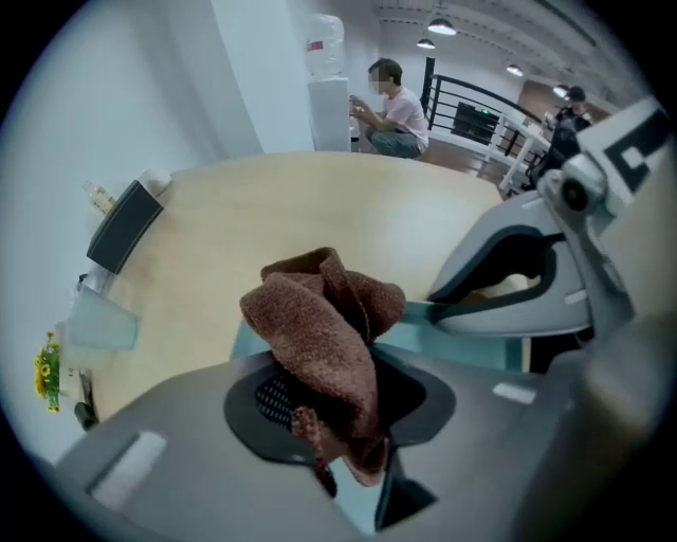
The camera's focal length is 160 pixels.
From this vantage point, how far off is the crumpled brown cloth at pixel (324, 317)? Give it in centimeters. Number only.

8.4

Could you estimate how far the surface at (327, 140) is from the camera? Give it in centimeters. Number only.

117.0

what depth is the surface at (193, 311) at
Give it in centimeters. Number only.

13.7

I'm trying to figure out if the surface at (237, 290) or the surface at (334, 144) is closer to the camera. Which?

surface at (237, 290)

